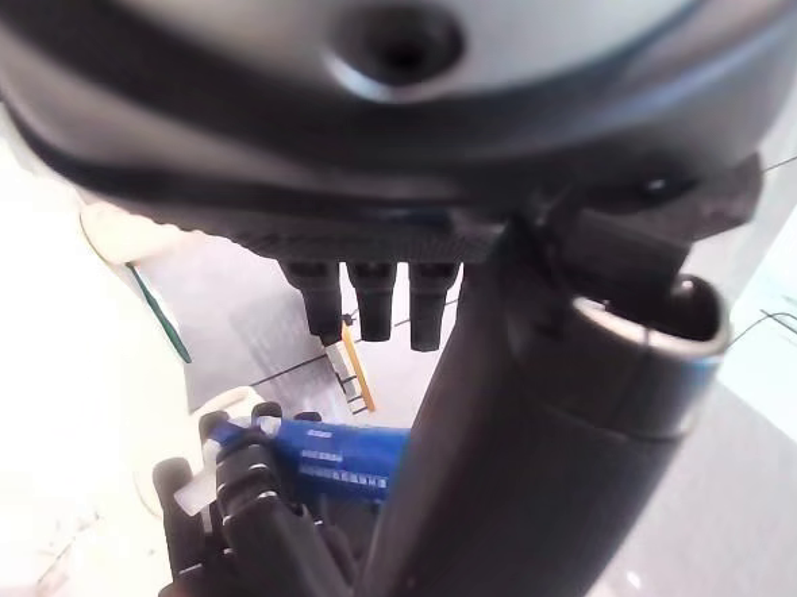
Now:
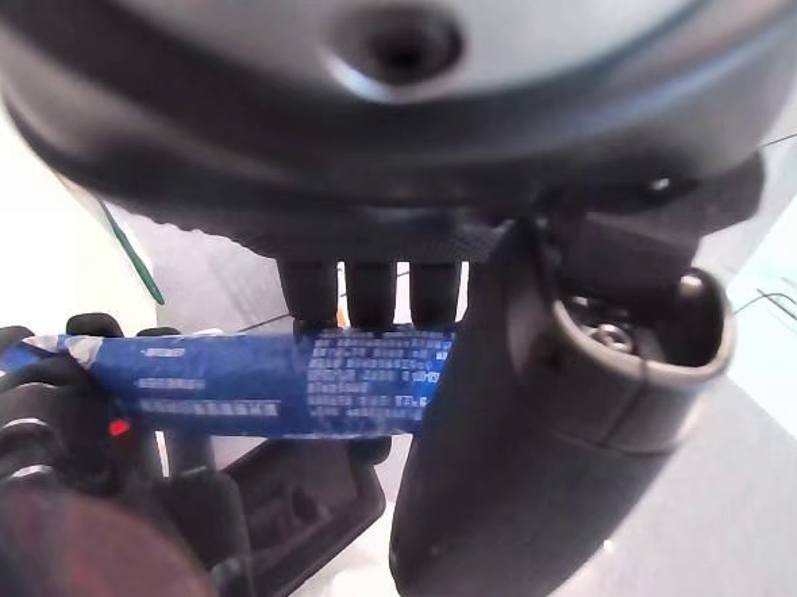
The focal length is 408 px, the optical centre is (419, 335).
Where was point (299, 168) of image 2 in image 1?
on the gripper
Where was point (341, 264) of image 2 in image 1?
on the gripper
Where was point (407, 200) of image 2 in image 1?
on the gripper
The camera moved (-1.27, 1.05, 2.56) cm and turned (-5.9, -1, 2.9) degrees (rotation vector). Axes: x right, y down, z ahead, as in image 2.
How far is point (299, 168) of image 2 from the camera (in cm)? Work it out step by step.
In image 1: it moves with the camera, so can't triangulate
Estimated depth ≈ 5.0 cm
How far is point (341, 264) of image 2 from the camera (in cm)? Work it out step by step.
In image 1: it moves with the camera, so can't triangulate
Estimated depth ≈ 5.9 cm
